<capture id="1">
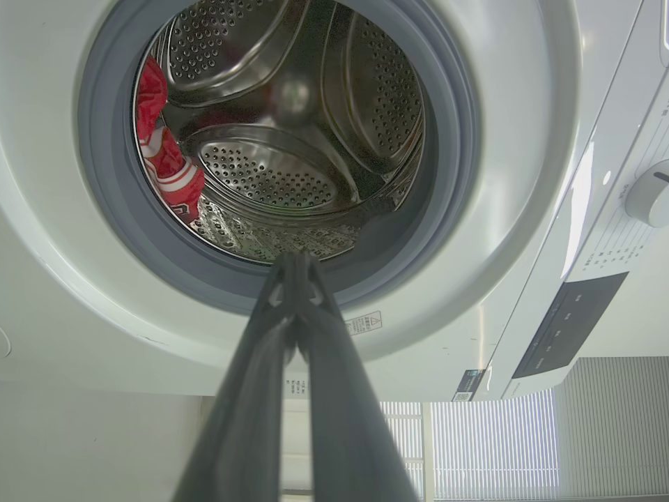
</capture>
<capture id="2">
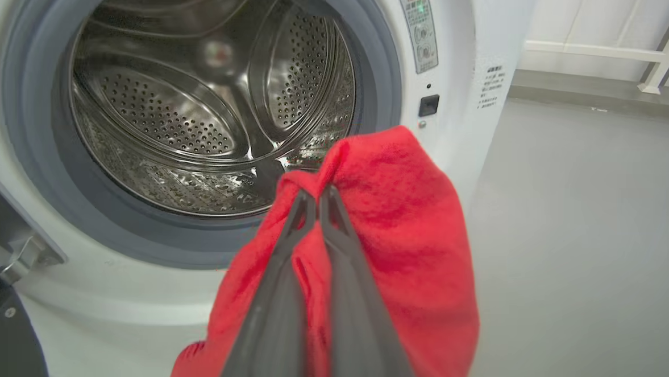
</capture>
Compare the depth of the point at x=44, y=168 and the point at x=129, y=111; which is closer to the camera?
It's the point at x=44, y=168.
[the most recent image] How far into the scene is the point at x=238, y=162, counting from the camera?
Roughly 27.6 inches from the viewpoint.
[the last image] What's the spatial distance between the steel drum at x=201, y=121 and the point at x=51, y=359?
My estimate is 18.3 inches.
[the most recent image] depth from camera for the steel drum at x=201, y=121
Its depth is about 24.1 inches.
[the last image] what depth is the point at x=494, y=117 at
It's roughly 13.5 inches from the lens.
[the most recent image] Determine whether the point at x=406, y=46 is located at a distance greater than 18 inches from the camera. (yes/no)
no
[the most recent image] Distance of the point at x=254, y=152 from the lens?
Looks like 27.9 inches.
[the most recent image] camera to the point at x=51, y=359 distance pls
The depth is 12.5 inches.
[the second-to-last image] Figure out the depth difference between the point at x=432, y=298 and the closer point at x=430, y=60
Estimated 5.2 inches.
